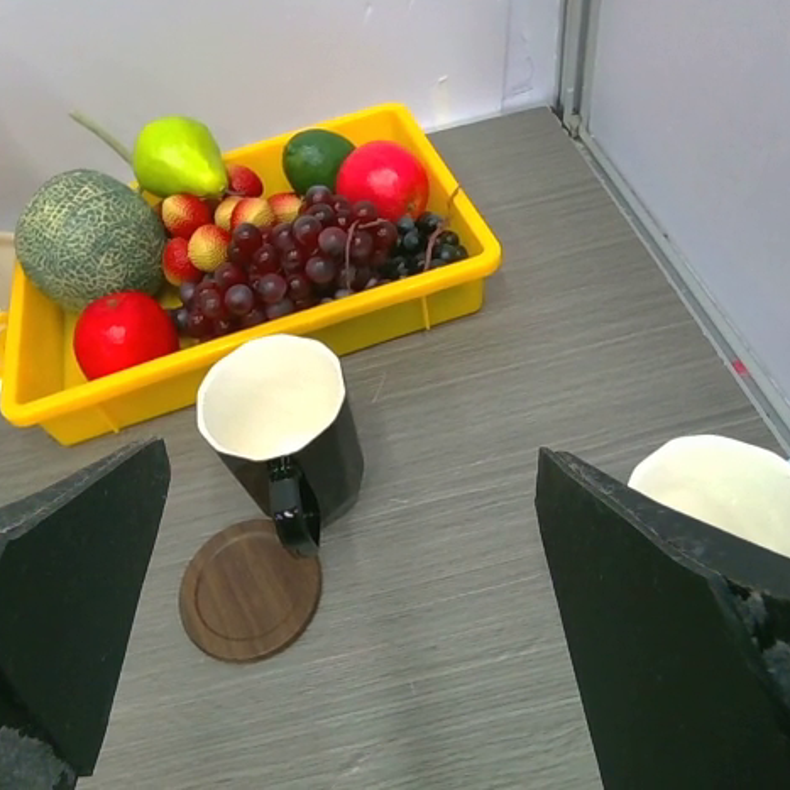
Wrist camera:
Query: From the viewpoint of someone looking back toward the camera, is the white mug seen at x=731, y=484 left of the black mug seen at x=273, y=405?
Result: yes
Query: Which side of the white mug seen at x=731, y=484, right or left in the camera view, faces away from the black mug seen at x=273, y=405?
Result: right
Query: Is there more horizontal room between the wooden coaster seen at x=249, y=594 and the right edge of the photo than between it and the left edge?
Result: yes
